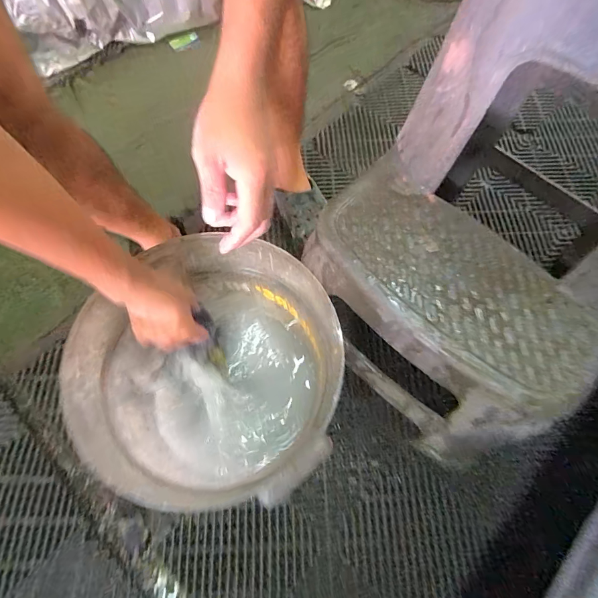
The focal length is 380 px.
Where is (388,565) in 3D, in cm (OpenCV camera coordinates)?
(13.7, 40.8, 58.6)

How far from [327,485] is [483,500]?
0.256 m

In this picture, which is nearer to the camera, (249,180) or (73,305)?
(249,180)

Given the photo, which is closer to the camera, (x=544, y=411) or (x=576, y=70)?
(x=576, y=70)

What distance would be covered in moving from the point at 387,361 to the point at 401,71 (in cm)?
83.2

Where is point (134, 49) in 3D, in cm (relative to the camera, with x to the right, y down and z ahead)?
(-46.4, -70.4, 107.9)

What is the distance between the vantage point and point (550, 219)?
840 millimetres

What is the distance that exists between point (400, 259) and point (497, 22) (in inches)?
9.81

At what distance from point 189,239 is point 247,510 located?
0.446 metres

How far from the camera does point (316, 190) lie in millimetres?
823

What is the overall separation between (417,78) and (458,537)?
1.074 meters

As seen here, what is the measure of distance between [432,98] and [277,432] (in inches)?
20.31

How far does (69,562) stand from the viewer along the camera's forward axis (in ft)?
1.940

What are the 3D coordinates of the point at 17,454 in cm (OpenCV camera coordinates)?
(-48.5, 26.9, 65.9)

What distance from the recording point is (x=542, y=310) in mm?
454

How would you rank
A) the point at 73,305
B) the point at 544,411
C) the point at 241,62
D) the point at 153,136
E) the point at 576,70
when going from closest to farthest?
the point at 241,62 → the point at 576,70 → the point at 544,411 → the point at 73,305 → the point at 153,136

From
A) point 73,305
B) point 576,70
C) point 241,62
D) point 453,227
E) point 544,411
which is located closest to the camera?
point 241,62

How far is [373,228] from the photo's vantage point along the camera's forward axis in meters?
0.502

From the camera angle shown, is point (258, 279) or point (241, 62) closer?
point (241, 62)

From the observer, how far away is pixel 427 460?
2.124ft

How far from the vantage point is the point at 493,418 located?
455mm

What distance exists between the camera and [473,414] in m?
0.475

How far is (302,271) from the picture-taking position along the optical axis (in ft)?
1.577
